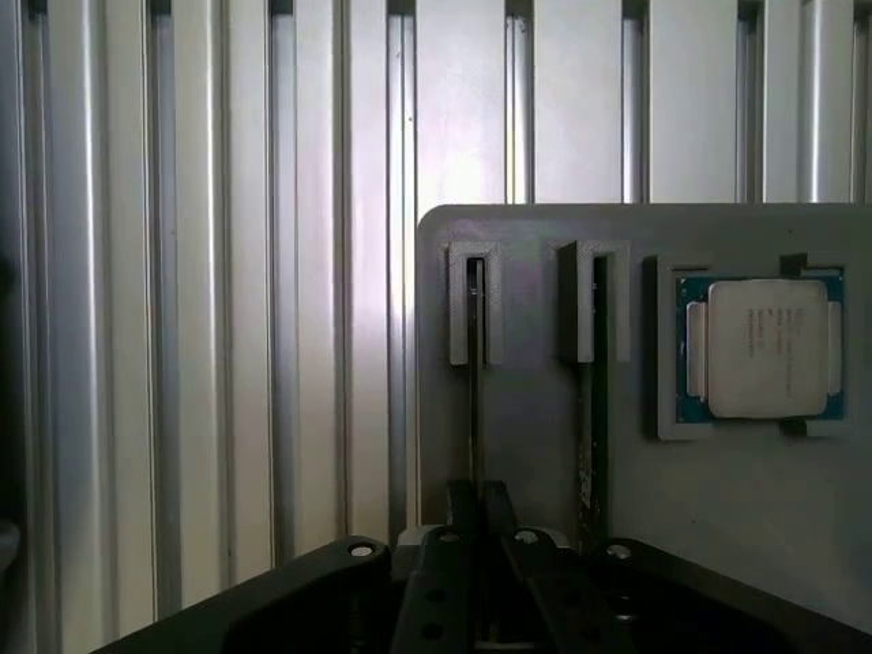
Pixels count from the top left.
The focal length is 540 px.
> Tell me how wide the square silver processor chip @ <767, 323> is. Use cm.
about 3.8 cm
> i need the depth for the square silver processor chip @ <767, 323>
Use cm.
about 16.2 cm
> Checking: how far is the grey moulded plastic tray @ <760, 503> from my camera right now? Use cm.
about 17.7 cm
